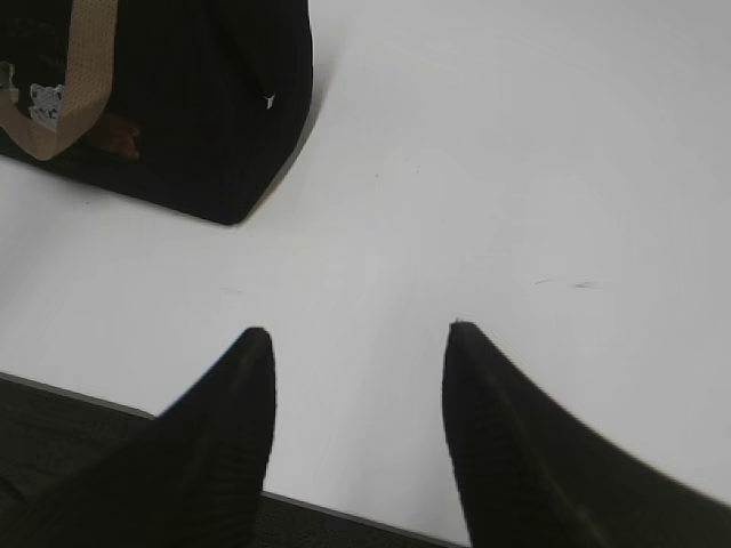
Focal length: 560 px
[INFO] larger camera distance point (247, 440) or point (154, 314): Point (154, 314).
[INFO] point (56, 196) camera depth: 408 mm.
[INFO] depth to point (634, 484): 66 mm.
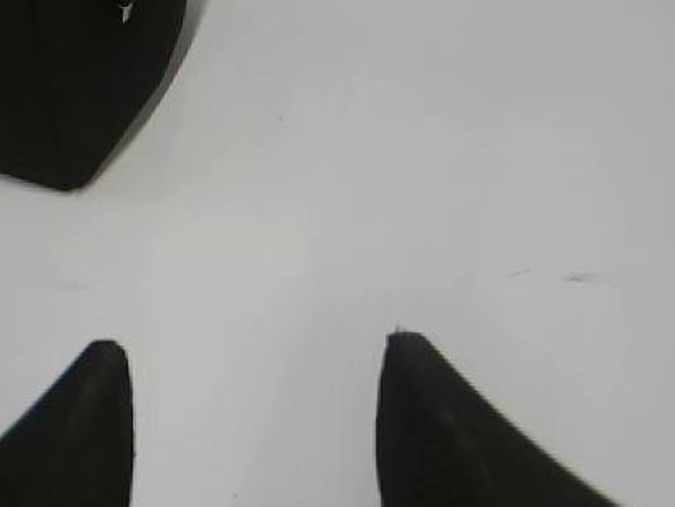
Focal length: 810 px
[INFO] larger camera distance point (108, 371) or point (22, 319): Point (22, 319).
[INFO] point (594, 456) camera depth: 359 mm.
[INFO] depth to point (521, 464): 87 mm.
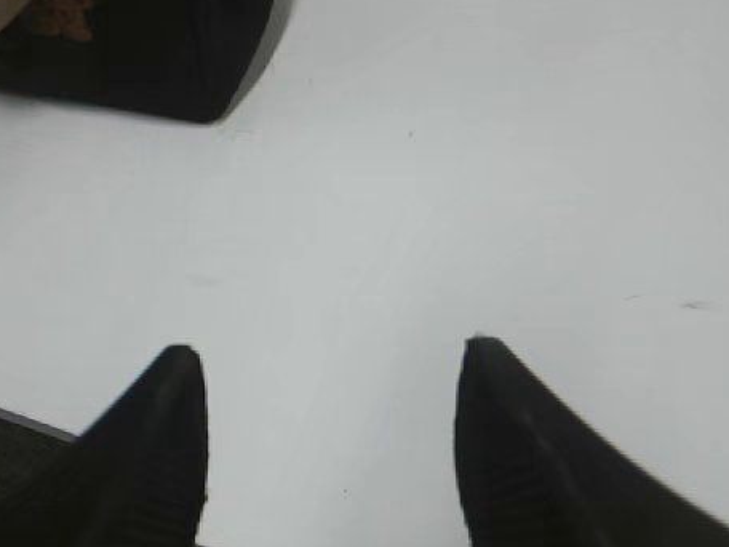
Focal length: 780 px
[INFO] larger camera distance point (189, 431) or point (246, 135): Point (246, 135).
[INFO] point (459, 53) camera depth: 464 mm.
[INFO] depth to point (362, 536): 328 mm.
